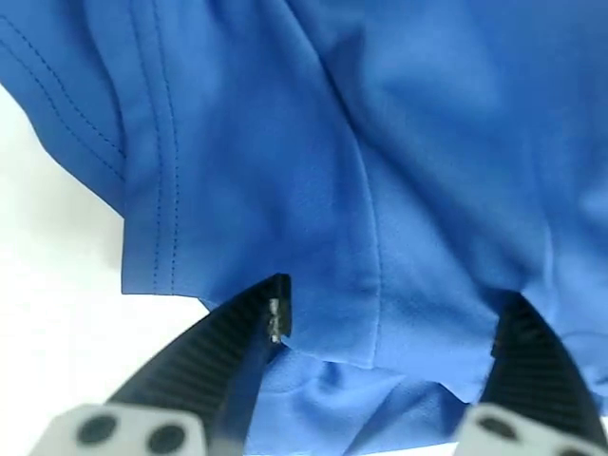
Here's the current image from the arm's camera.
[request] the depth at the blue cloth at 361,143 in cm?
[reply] Somewhere near 13.6 centimeters.
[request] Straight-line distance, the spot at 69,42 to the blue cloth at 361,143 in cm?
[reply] 9.8 centimeters
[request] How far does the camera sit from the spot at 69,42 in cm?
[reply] Close to 13.5 centimeters.
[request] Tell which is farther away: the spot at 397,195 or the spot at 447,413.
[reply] Looks like the spot at 447,413.
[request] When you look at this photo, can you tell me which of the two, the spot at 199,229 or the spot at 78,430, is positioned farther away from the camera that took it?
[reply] the spot at 199,229
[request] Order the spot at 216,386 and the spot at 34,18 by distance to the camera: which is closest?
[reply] The closer one is the spot at 216,386.
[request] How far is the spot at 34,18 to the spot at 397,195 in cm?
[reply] That's roughly 12.6 centimeters.
